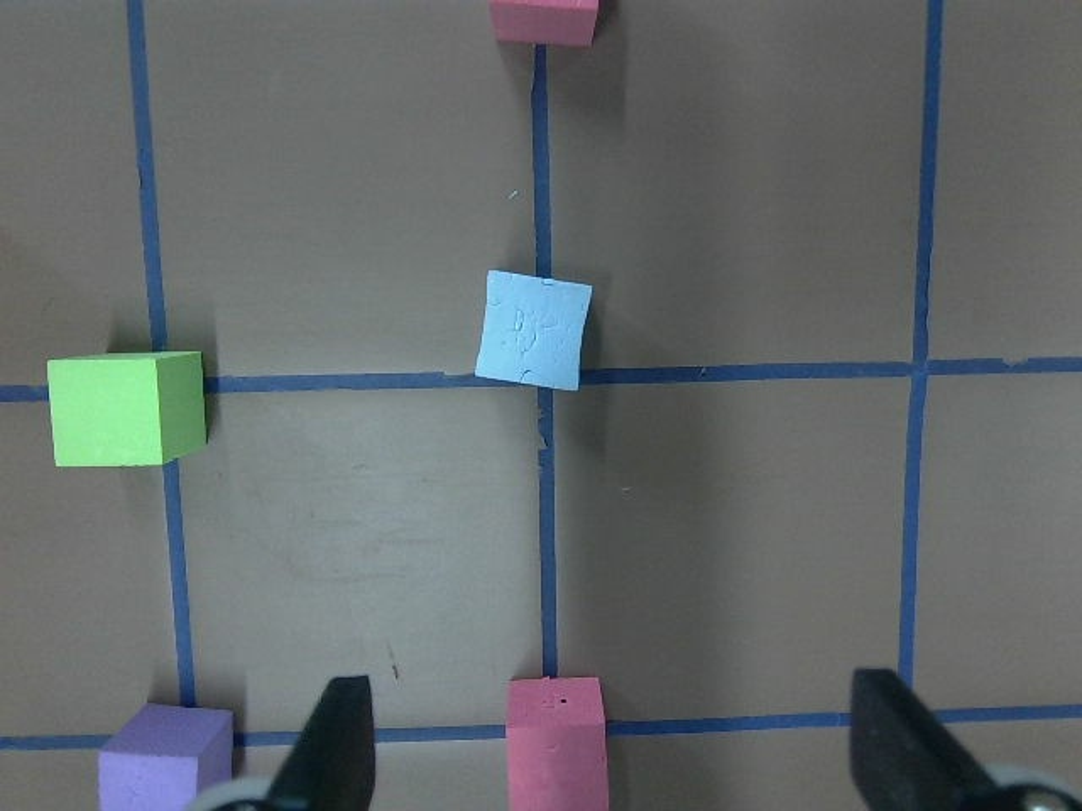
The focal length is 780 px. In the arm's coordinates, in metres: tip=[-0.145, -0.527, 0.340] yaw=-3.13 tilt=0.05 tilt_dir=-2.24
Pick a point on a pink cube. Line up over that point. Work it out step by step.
Pink cube: at (528, 29)
Spot straight below the gripper: (554, 456)
Error right in the image ≈ -0.011 m
Error up in the image ≈ 0.253 m
Image right, in the arm's axes = (cos(yaw), sin(yaw)) = (cos(-3.13), sin(-3.13)) = (-1.000, -0.012)
Image up, in the arm's axes = (-sin(yaw), cos(yaw)) = (0.012, -1.000)
Move = error right × image right + error up × image up = -0.011 × (-1.000, -0.012) + 0.253 × (0.012, -1.000) = (0.014, -0.253) m
Goal = tip + move = (-0.145, -0.527) + (0.014, -0.253) = (-0.131, -0.780) m
Length of the move = √(0.014² + (-0.253)²) = 0.253 m
Lined up already (within 0.02 m)? 0.253 ≥ 0.02, so no
